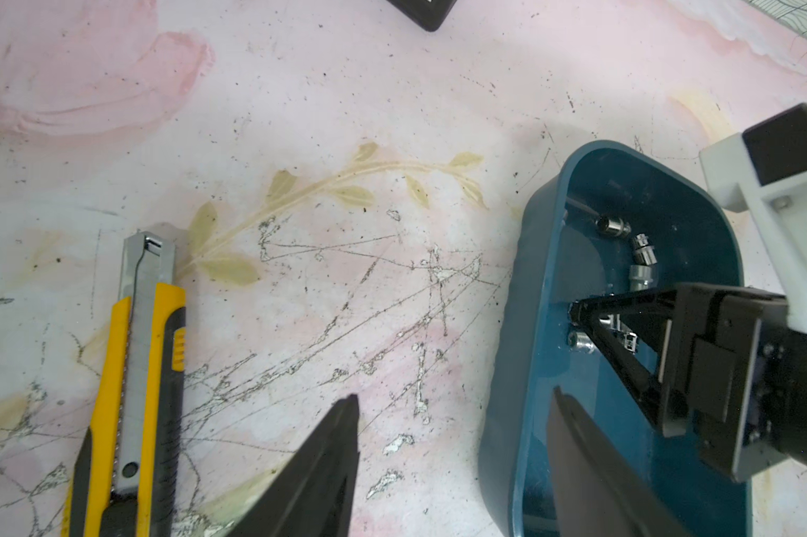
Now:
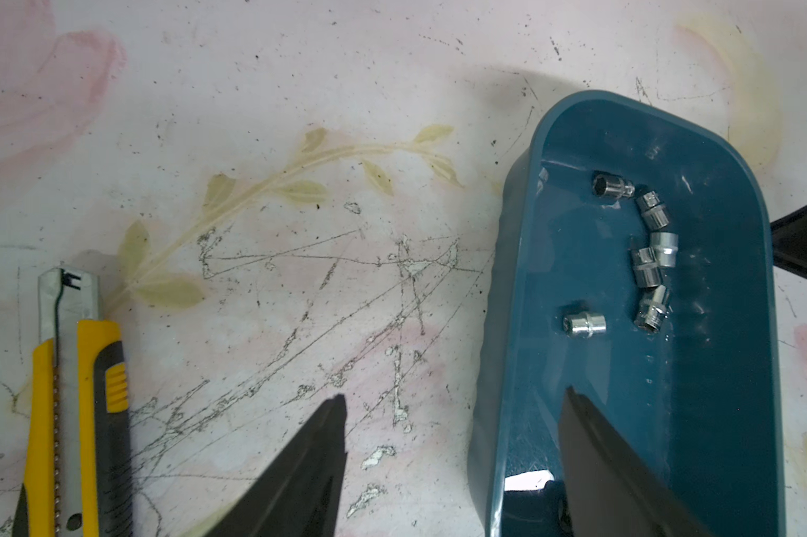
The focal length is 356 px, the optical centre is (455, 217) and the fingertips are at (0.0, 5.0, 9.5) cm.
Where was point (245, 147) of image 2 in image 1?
[308, 150]
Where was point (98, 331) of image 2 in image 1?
[171, 295]
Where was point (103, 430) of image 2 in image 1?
[166, 386]
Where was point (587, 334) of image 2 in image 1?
[588, 349]
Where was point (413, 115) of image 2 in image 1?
[450, 141]
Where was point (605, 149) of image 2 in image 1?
[610, 192]
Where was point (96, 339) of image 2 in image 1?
[169, 302]
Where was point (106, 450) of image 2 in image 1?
[166, 405]
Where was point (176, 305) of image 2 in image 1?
[234, 281]
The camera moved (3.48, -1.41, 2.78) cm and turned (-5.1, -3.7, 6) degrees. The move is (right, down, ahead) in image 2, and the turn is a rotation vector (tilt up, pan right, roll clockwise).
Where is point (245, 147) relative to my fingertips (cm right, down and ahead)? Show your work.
Same point in image 1: (308, 150)
Lens distortion: small
Without the rotation = (308, 150) rotated by (5.1, 3.7, -6) degrees = (324, 133)
Disparity in x = 324 - 245 = 79 px
Pixels from centre = 324 - 455 = -131 px
Depth = (focal length · move right - pixels from centre · move ahead) / disparity = (356 · 3.48 - (-131) · 2.78) / 79 = (1238.88 - (-364.18)) / 79 = 1603.06 / 79 = 20.3 cm
Right of the camera ≈ -12.0 cm
Down from the camera ≈ -3.7 cm
Offset = (right, down, depth) - fingertips = (-12.0, -3.7, 20.3) - (0.0, 5.0, 9.5) = (-12.0, -8.7, 10.8) cm
Between the fingers? no
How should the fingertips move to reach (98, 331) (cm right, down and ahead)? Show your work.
Same point in image 1: (171, 295)
Lens distortion: small
Without the rotation = (171, 295) rotated by (5.1, 3.7, -6) degrees = (219, 286)
Disparity in x = 219 - 98 = 121 px
Pixels from centre = 219 - 455 = -236 px
Depth = (focal length · move right - pixels from centre · move ahead) / disparity = (356 · 3.48 - (-236) · 2.78) / 121 = (1238.88 - (-656.08)) / 121 = 1894.96 / 121 = 15.7 cm
Right of the camera ≈ -15.8 cm
Down from the camera ≈ 4.8 cm
Offset = (right, down, depth) - fingertips = (-15.8, 4.8, 15.7) - (0.0, 5.0, 9.5) = (-15.8, -0.2, 6.2) cm
Between the fingers? no
